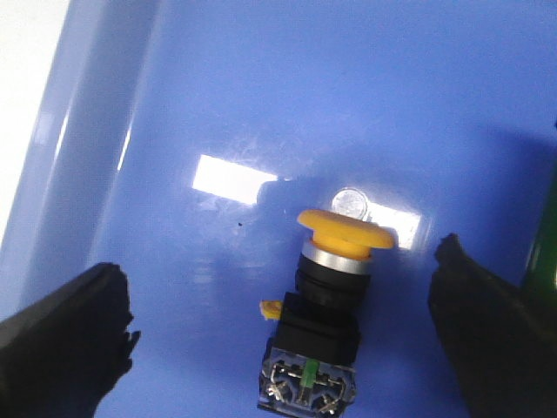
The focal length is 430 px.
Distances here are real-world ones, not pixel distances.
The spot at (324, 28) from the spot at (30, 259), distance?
About 0.160 m, straight-line.
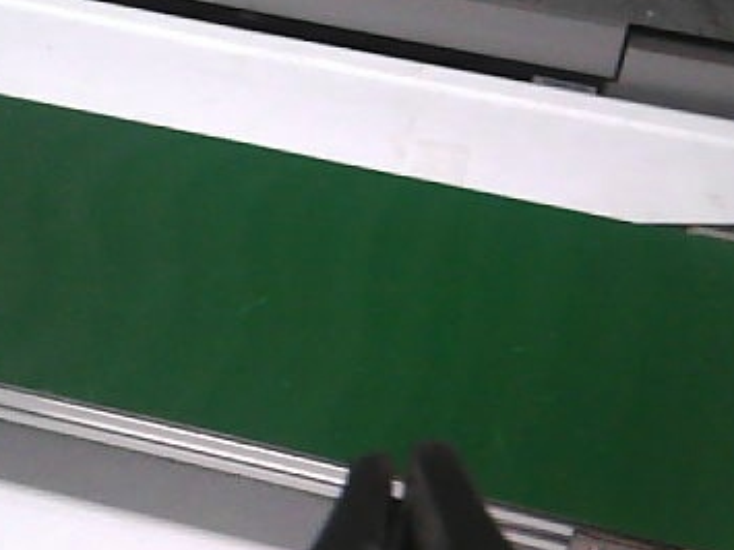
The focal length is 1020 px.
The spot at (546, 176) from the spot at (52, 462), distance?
About 0.293 m, straight-line.
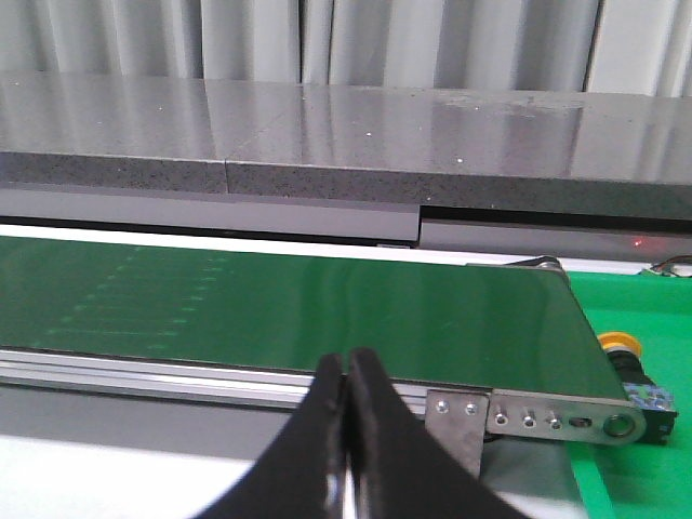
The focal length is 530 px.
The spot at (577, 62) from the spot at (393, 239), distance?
About 0.750 m, straight-line.
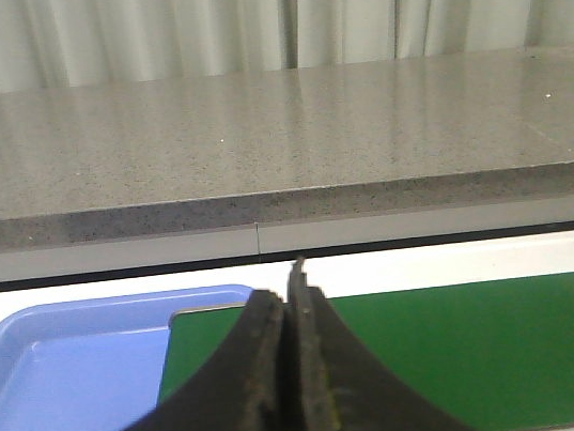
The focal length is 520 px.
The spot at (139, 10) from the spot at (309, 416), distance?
About 1.139 m, straight-line.
